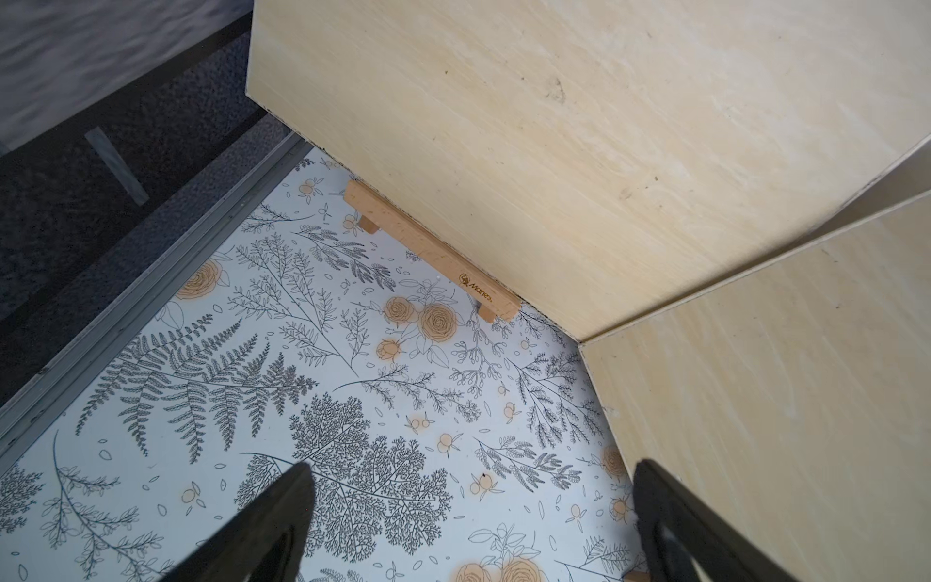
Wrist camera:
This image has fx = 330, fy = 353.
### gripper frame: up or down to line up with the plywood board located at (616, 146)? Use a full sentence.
To aim directly at the plywood board located at (616, 146), the end effector must shift, in its own frame, up.

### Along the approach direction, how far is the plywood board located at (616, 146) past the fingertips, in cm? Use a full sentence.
The gripper's remaining advance to be level with the plywood board located at (616, 146) is 19.2 cm.

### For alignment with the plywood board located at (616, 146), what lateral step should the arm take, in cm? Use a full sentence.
The sideways correction needed to align the end effector with the plywood board located at (616, 146) is 10.5 cm right.

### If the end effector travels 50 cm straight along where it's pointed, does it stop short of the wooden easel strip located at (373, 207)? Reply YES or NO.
NO.

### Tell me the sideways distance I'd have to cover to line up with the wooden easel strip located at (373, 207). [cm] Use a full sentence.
The TCP must translate sideways to align with the wooden easel strip located at (373, 207), by 8.9 cm left.

